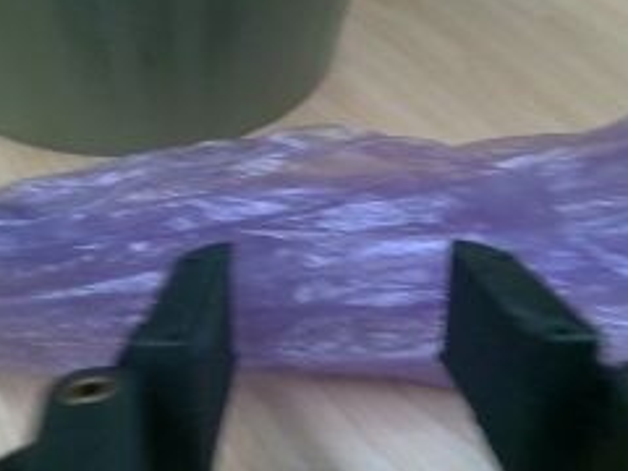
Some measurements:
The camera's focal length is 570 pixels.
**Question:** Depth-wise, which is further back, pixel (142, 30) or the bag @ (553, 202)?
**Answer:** The bag @ (553, 202).

